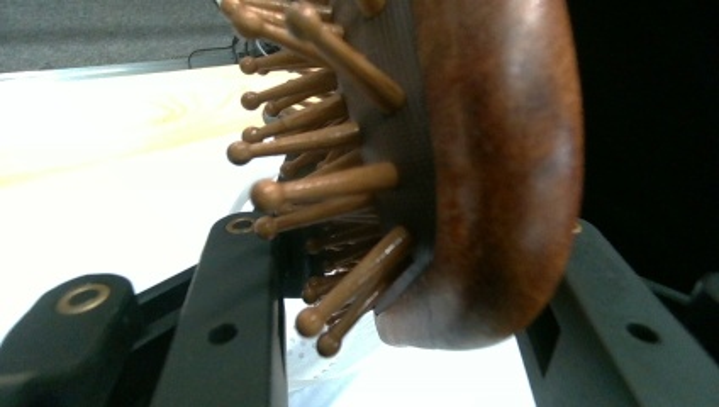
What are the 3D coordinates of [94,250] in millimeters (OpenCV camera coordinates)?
(-164, 29, 226)

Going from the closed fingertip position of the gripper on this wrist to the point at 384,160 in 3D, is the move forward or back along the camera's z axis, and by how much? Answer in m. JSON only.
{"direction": "back", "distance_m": 0.039}

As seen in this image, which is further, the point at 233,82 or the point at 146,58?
the point at 146,58

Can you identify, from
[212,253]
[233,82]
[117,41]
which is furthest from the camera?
[117,41]

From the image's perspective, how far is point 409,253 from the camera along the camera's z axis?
0.068 m

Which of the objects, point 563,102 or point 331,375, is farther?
point 331,375

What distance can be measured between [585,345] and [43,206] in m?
0.287

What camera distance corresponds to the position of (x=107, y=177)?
0.254 m

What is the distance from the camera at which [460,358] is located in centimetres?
30.9

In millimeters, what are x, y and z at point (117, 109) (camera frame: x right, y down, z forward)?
(-199, -78, 300)

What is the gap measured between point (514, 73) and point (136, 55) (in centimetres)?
137.9

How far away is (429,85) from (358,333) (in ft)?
0.836

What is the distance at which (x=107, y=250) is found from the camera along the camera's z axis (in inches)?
9.04

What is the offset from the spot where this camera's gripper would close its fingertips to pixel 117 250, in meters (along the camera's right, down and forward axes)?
(-0.158, 0.034, 0.125)

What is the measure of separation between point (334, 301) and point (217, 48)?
1484 millimetres

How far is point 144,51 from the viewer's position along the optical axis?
1159 millimetres

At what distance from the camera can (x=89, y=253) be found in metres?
0.224

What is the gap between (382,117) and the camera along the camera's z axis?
0.217ft

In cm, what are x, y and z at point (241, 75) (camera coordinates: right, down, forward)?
(-12.5, -13.6, 39.0)

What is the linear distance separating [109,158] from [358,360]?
238mm

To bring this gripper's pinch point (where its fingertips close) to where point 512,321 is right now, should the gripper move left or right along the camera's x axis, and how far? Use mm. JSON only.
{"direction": "right", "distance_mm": 19}

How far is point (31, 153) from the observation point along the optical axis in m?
0.252

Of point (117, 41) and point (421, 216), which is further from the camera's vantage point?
point (117, 41)

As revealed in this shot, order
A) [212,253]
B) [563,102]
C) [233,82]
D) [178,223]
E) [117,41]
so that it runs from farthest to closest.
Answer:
[117,41]
[233,82]
[178,223]
[212,253]
[563,102]

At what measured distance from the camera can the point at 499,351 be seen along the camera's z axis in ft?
1.092

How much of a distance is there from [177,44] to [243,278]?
1.429m

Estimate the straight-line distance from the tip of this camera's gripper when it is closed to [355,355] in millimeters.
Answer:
198
